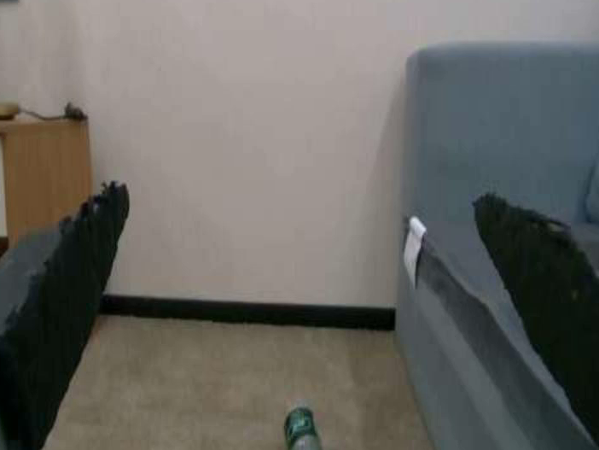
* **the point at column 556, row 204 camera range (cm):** 96.1
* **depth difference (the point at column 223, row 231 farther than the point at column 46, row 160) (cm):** 31.9
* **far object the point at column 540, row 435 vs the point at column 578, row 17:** point at column 578, row 17
